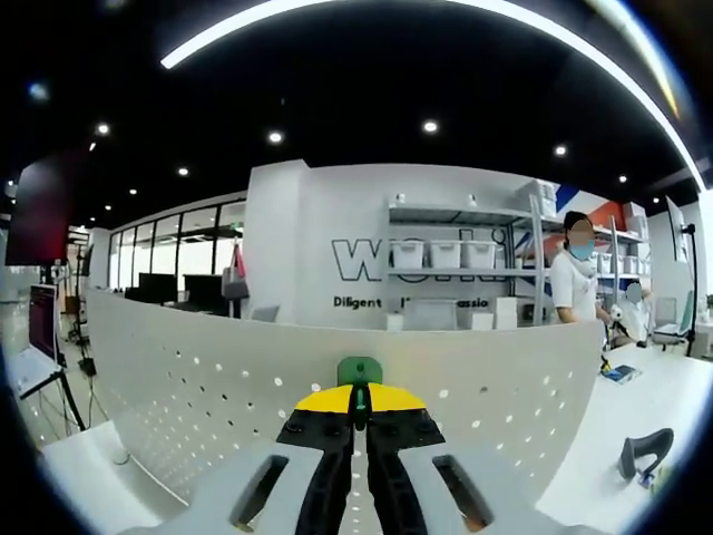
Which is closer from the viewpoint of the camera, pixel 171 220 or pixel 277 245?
pixel 277 245

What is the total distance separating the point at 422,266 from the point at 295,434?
2.11 meters

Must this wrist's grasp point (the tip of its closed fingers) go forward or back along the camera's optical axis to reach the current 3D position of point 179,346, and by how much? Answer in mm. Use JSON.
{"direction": "forward", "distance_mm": 22}

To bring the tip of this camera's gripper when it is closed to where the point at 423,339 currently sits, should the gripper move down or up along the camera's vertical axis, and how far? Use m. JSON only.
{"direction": "up", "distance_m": 0.020}

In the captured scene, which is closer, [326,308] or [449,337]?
[449,337]

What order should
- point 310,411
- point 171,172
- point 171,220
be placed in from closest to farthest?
point 310,411
point 171,172
point 171,220

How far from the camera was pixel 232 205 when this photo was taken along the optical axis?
10.920 feet

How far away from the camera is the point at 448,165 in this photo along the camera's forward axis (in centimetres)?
250.7

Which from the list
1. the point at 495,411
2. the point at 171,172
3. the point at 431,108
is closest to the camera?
the point at 495,411

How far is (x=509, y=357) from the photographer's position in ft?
0.38

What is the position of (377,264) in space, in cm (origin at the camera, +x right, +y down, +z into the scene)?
(18.5, -12.1, 255.6)

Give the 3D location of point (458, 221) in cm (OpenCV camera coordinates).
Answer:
(104.0, -57.8, 229.5)

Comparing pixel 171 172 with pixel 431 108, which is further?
pixel 171 172

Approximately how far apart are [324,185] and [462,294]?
204.1 centimetres

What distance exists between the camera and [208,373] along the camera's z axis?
0.14 m

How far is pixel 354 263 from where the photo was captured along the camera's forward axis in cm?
258.3

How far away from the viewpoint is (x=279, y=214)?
243.6 centimetres

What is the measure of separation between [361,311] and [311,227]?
1.11m

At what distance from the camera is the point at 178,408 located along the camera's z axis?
15.2 cm

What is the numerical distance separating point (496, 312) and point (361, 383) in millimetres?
2192

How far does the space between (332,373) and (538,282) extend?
2.29 m

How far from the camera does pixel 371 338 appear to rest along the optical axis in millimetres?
128

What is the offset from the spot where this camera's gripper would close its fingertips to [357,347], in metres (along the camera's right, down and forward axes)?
(-0.013, -0.015, 0.001)

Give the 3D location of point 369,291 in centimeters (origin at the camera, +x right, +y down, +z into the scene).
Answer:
(10.0, 16.9, 255.2)

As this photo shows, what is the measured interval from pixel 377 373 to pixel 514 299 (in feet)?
7.40

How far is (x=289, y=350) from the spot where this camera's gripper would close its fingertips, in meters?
0.06

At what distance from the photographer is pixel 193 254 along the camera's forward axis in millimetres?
3395
